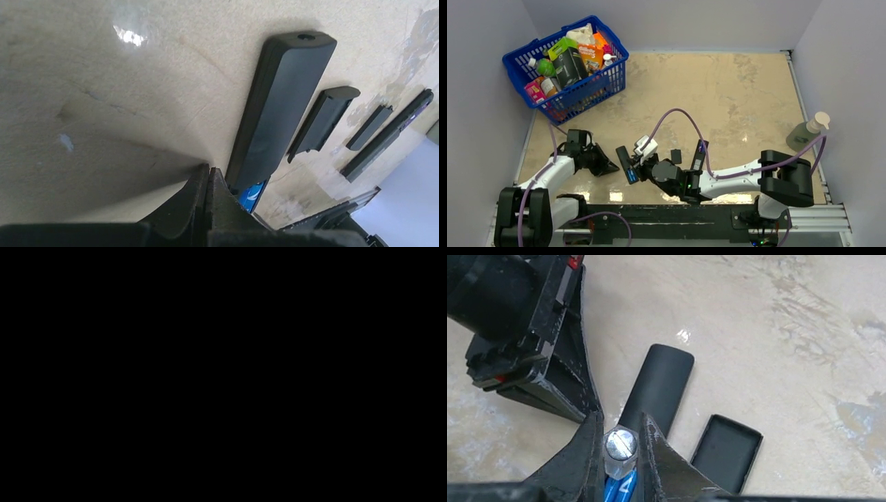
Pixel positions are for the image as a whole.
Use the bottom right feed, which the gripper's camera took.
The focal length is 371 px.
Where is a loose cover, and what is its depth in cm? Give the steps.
Position in the image: (725, 452)
Endpoints: (699, 442), (752, 464)
Apparent size = sqrt((752 - 699)**2 + (464 - 442)**2) = 57 px
Real size ~ 3.9 cm
Distance from the camera = focal length * real size / apparent size = 371 * 3.9 / 57 = 25.4 cm
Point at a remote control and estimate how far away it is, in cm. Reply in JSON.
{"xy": [656, 382], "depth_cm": 28.7}
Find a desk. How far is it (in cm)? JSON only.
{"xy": [769, 268], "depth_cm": 34.3}
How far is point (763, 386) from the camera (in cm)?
29.0
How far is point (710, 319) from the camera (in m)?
0.324
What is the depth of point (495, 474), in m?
0.281
